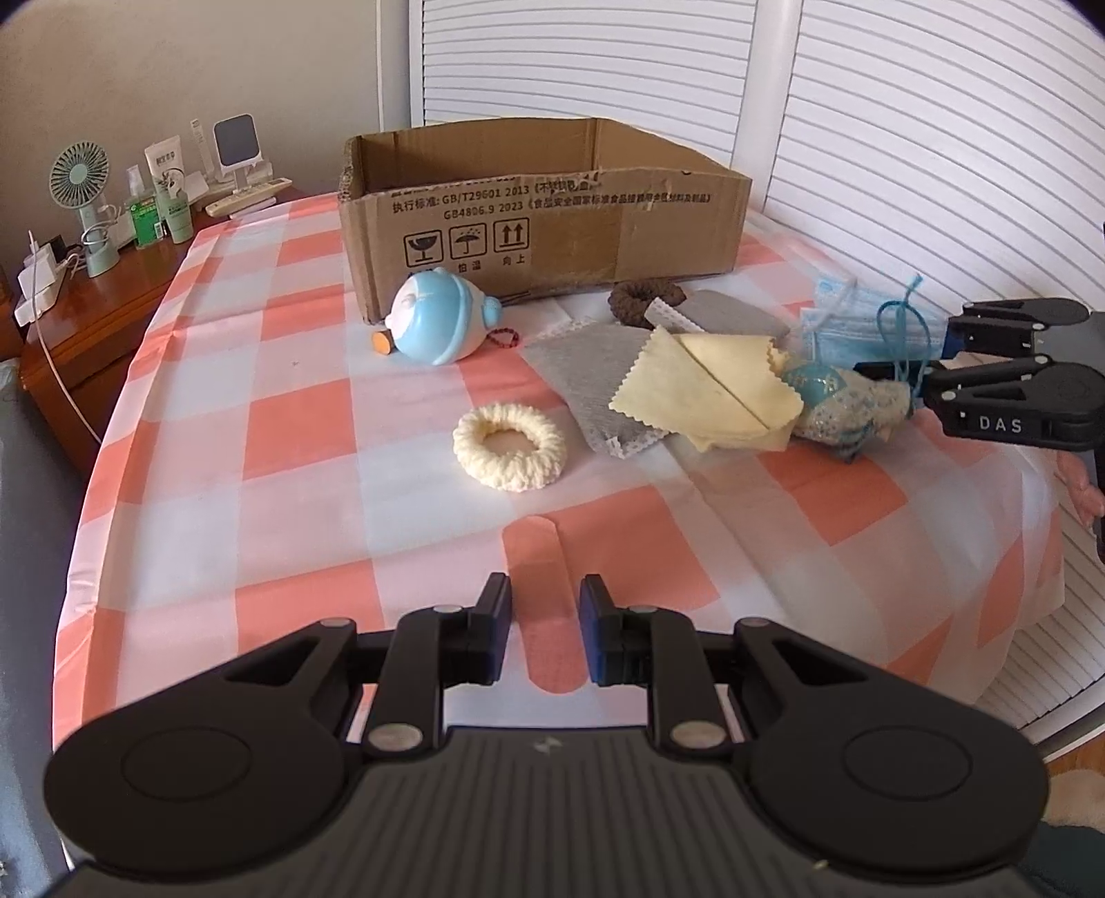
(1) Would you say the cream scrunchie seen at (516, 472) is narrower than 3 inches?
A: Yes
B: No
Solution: A
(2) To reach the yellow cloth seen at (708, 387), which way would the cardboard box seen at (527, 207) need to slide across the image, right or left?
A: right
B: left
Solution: A
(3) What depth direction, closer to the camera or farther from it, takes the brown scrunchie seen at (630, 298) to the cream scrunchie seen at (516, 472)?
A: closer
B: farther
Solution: A
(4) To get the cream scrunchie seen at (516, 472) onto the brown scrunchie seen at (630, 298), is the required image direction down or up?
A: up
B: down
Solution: A
